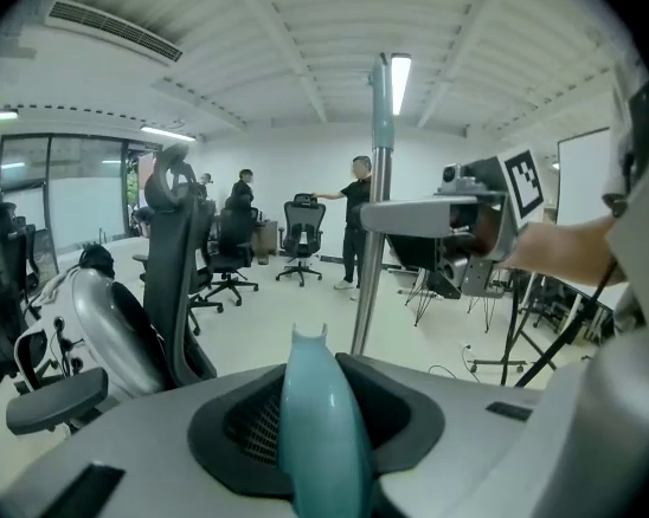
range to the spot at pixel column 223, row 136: 3.2 m
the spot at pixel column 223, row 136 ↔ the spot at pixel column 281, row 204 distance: 2.2 m
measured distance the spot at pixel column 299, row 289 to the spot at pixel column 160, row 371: 1.9 m
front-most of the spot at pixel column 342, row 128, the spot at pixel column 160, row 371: The spot at pixel column 160, row 371
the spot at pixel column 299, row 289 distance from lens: 2.2 m
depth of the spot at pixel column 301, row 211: 2.2 m
